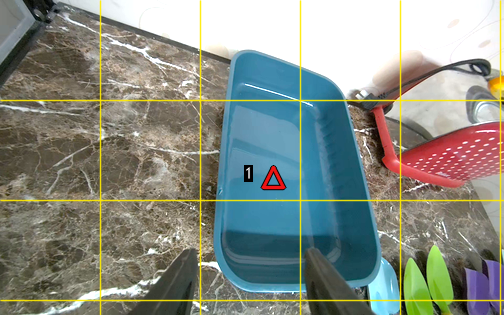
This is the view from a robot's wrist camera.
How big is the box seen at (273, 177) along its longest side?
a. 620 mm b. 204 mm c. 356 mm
c
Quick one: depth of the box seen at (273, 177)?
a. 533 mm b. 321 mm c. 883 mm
b
